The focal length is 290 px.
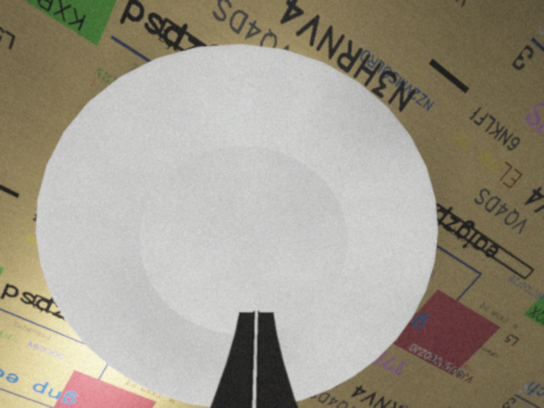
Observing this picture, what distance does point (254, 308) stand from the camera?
0.23 metres

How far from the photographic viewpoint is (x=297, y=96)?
17.3 centimetres

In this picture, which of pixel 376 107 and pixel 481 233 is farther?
pixel 481 233

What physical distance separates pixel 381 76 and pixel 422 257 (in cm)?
12.7

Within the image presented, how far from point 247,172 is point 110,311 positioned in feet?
0.48

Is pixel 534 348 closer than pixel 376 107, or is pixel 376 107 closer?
pixel 376 107

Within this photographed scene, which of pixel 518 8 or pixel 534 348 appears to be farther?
pixel 534 348

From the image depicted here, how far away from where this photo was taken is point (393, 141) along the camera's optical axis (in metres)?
0.18

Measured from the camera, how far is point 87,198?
7.36 inches

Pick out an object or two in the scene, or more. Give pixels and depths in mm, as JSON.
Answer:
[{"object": "plate", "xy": [235, 219], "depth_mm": 208}]

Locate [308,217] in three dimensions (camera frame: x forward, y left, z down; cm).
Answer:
(21.0, -2.7, 1.0)

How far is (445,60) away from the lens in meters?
0.19

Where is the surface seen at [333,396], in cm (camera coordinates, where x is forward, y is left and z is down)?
(27.0, -5.8, 18.0)

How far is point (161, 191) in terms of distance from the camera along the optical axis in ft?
0.65

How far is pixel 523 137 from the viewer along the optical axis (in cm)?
20.5

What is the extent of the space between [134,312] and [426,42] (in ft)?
0.91

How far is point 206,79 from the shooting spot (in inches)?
6.55

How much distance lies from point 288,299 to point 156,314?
0.10m
